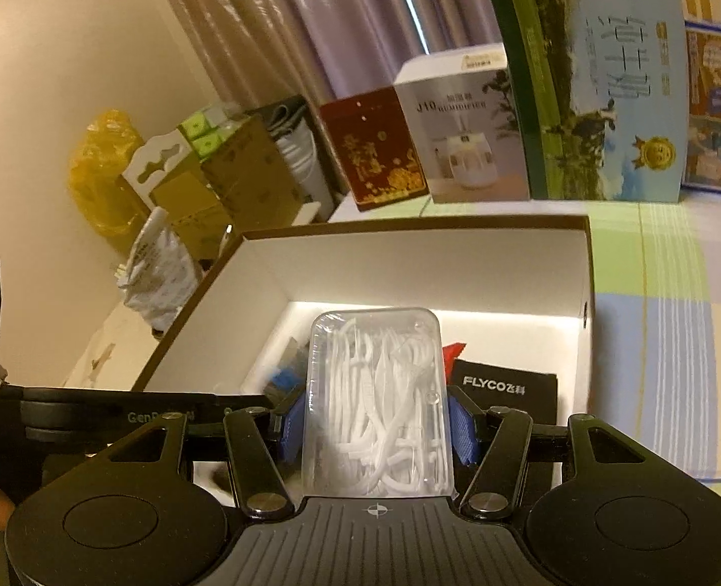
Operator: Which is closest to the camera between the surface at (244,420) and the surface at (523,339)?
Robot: The surface at (244,420) is nearer the lens.
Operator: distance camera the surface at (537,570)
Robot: About 4 centimetres from the camera.
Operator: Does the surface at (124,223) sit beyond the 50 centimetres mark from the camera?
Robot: Yep
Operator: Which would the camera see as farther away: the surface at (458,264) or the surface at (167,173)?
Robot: The surface at (167,173) is the farther one.
